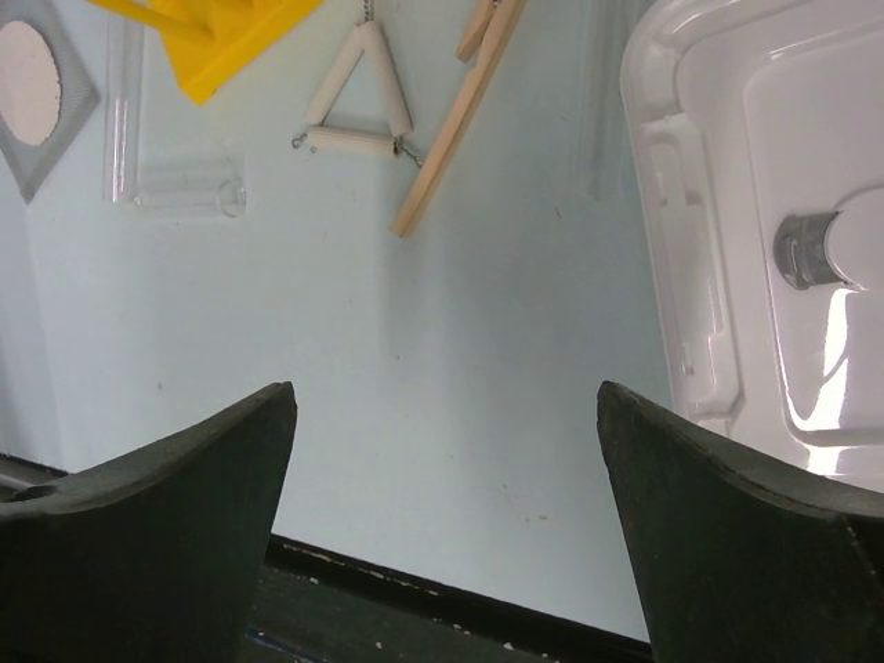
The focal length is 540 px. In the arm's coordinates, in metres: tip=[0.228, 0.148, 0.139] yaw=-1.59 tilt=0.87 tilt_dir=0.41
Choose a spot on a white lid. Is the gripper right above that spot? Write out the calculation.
White lid: pixel (753, 97)
Going straight down, the gripper lands at: (563, 340)
Offset right in the picture ≈ 0.076 m
Offset up in the picture ≈ 0.100 m
Picture right, in the arm's axes = (cos(yaw), sin(yaw)) = (cos(-1.59), sin(-1.59)) = (-0.019, -1.000)
Picture up, in the arm's axes = (-sin(yaw), cos(yaw)) = (1.000, -0.019)
Move = offset right × picture right + offset up × picture up = 0.076 × (-0.019, -1.000) + 0.100 × (1.000, -0.019) = (0.099, -0.078) m
Goal = tip + move = (0.228, 0.148) + (0.099, -0.078) = (0.327, 0.070) m
Length of the move = √(0.099² + (-0.078)²) = 0.126 m
Lined up (within 0.02 m)? 0.126 ≥ 0.02, so no
